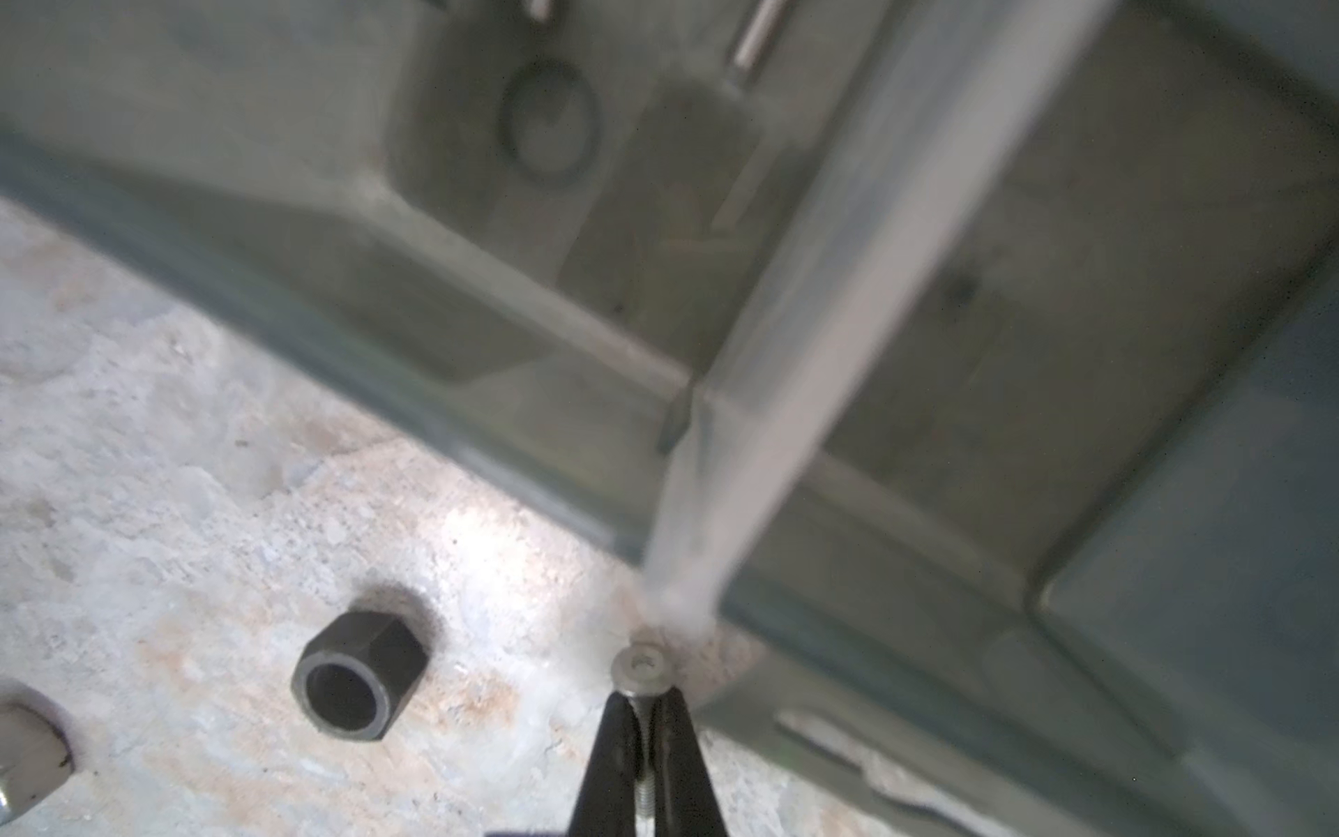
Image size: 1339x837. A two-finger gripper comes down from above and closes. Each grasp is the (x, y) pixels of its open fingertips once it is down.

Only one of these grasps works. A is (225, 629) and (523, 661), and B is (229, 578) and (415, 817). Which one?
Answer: A

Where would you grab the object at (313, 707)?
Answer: [[286, 587], [451, 736]]

